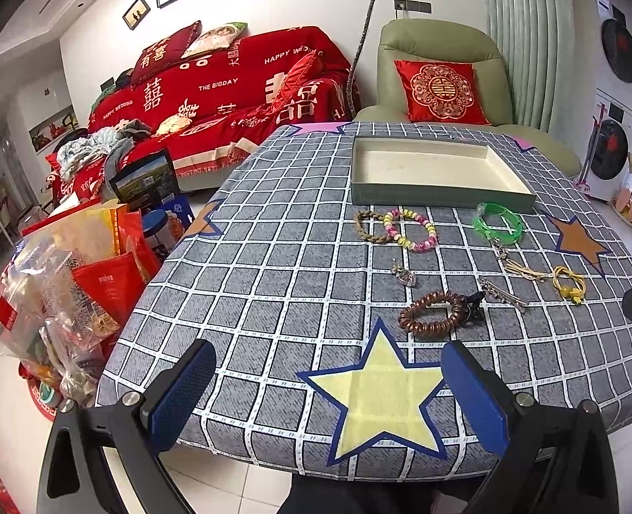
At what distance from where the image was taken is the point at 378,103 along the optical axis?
1251 millimetres

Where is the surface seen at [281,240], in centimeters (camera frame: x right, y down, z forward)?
(-4.3, -2.1, 33.3)

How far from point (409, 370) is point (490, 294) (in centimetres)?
12.3

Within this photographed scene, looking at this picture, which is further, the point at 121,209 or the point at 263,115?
the point at 263,115

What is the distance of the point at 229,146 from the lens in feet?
3.814

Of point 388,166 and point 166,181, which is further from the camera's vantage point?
point 166,181

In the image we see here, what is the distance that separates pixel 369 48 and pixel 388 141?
144.7 cm

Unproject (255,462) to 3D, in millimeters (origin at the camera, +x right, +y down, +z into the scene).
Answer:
(-52, 170, 172)

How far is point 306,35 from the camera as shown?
1.283 metres

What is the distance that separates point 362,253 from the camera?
296 mm

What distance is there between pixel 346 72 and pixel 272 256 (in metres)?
1.613

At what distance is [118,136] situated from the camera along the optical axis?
1.389 meters

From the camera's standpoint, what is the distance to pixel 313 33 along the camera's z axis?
1.285 metres

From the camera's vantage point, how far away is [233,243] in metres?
0.341

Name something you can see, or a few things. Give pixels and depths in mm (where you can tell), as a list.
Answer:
- desk (281,272): 293 mm
- small black hair clip (475,306): 211 mm
- brown wooden bead bracelet (433,314)

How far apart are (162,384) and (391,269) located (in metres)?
0.244

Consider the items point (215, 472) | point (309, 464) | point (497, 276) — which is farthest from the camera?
point (215, 472)

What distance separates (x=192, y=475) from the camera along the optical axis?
555 millimetres
